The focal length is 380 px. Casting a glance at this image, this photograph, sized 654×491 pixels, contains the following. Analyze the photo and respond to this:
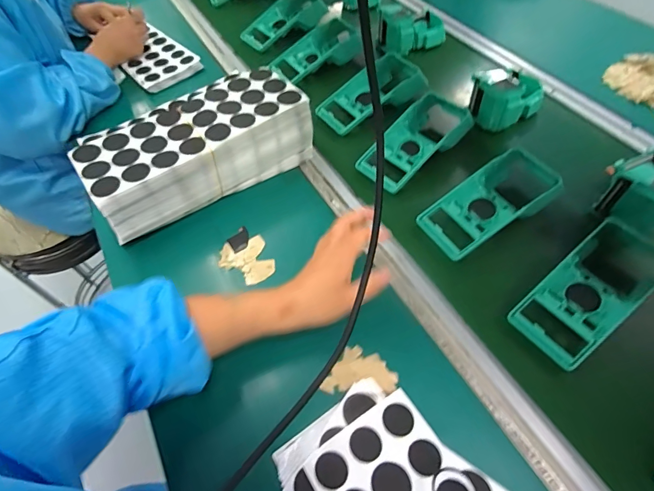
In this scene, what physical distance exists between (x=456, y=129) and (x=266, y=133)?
0.907 ft

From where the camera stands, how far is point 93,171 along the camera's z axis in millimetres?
475

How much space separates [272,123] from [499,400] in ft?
1.41

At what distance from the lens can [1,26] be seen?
548 millimetres

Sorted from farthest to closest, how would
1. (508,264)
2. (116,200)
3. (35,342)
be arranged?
(508,264)
(116,200)
(35,342)

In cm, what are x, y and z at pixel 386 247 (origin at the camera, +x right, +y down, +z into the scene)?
(7.7, 0.2, 49.9)

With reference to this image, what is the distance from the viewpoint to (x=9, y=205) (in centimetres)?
75.0

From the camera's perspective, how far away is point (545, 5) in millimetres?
858

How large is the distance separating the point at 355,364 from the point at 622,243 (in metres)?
0.37

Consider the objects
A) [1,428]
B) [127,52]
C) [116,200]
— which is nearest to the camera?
[1,428]

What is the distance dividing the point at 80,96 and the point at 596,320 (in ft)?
2.72

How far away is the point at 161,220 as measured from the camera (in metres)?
0.51

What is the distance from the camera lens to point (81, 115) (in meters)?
0.66

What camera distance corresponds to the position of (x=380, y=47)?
0.79m

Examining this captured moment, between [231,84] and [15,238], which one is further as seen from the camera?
[15,238]

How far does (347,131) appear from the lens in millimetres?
630

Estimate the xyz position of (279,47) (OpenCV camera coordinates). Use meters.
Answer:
(-0.100, -0.420, 0.812)

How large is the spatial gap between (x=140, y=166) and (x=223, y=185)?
10.8 cm

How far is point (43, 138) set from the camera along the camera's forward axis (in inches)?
24.51

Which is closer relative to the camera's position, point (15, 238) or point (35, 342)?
point (35, 342)

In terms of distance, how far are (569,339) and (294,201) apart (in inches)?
15.10

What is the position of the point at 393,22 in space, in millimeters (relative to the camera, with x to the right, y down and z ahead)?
(123, -415, 713)
